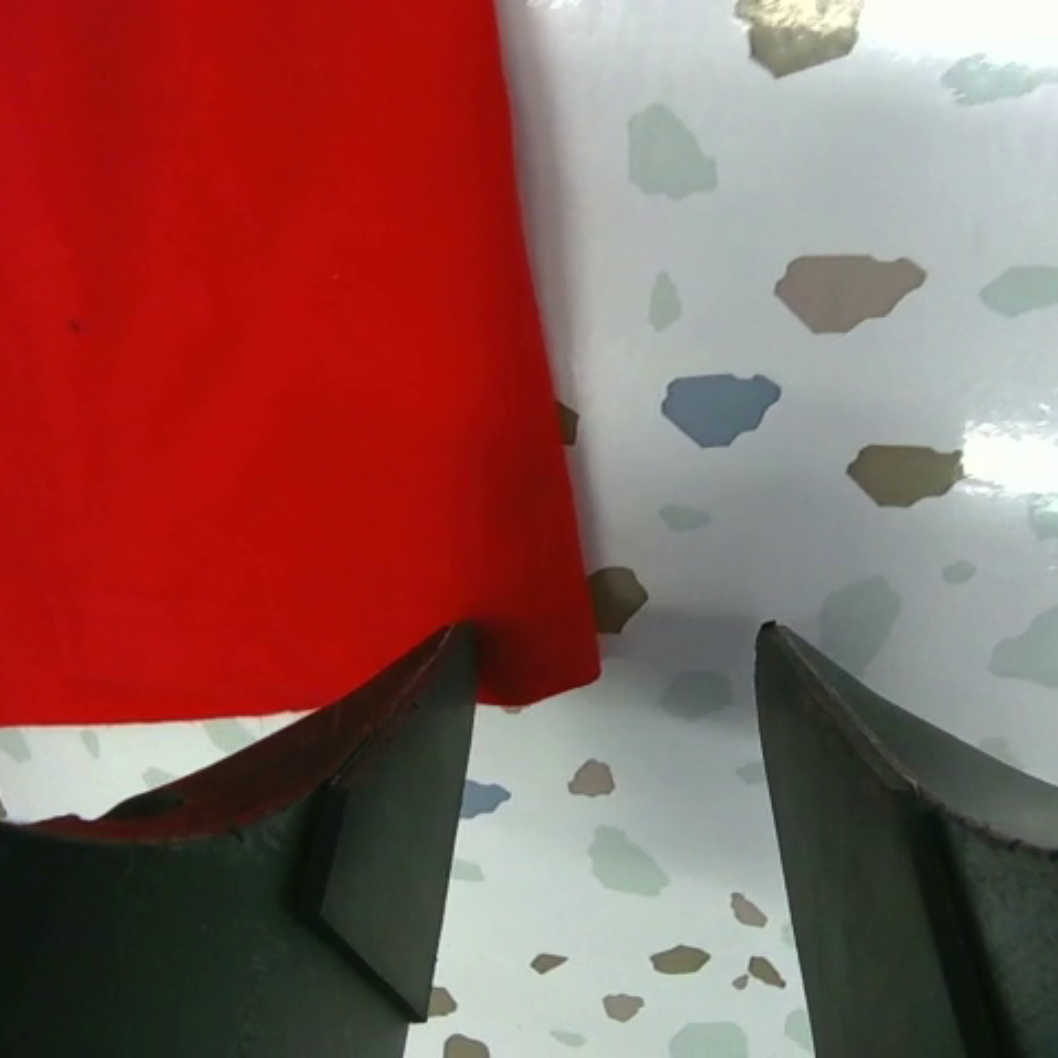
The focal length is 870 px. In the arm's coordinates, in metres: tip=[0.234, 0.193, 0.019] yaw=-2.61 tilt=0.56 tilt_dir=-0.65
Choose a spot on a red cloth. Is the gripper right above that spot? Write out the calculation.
Red cloth: pixel (230, 430)
Spot straight below the gripper: (629, 617)
Offset right in the picture ≈ -0.072 m
Offset up in the picture ≈ 0.033 m
Picture right, in the arm's axes = (cos(yaw), sin(yaw)) = (cos(-2.61), sin(-2.61)) = (-0.862, -0.507)
Picture up, in the arm's axes = (-sin(yaw), cos(yaw)) = (0.507, -0.862)
Move = offset right × picture right + offset up × picture up = -0.072 × (-0.862, -0.507) + 0.033 × (0.507, -0.862) = (0.079, 0.008) m
New position = tip + move = (0.234, 0.193) + (0.079, 0.008) = (0.313, 0.201) m
Distance to move = √(0.079² + 0.008²) = 0.079 m
Lined up (within 0.02 m)? 0.079 ≥ 0.02, so no
